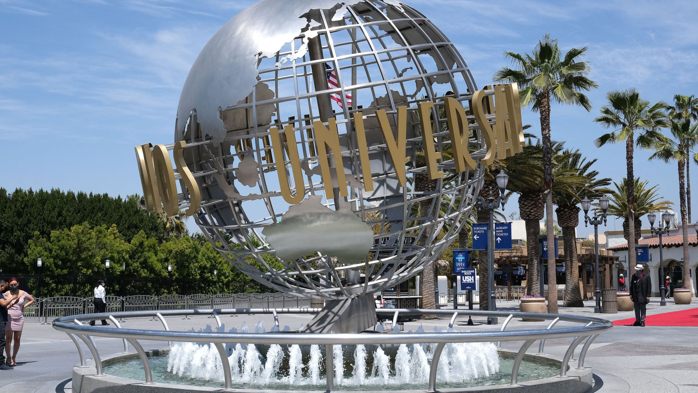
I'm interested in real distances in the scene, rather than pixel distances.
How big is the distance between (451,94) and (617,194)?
43.4m

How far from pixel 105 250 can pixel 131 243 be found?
5258mm

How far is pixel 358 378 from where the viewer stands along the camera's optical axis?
7.91 metres

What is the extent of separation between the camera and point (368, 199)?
29.6ft

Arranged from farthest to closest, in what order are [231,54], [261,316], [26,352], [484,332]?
1. [261,316]
2. [26,352]
3. [231,54]
4. [484,332]

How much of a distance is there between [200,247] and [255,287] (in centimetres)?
570

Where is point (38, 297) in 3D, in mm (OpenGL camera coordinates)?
(-14405, -4664, -31474)

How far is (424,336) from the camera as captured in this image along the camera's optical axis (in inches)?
248

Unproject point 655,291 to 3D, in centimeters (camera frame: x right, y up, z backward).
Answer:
(2349, -731, -5221)

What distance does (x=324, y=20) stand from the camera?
806 centimetres

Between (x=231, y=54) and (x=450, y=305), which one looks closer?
(x=231, y=54)

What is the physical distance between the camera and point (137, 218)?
4953 centimetres

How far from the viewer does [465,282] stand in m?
23.8

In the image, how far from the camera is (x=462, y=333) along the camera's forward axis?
21.4 feet

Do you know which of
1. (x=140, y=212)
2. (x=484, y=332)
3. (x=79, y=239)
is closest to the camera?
(x=484, y=332)

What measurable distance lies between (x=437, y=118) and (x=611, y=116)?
3147 centimetres

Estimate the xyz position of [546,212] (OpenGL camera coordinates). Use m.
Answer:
(7.99, -0.63, -27.48)

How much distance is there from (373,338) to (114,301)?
81.4 feet

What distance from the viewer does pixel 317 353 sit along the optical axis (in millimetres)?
8645

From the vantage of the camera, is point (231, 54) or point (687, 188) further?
point (687, 188)

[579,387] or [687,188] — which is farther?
[687,188]

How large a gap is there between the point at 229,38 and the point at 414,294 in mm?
27187

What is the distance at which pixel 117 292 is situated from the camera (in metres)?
35.5
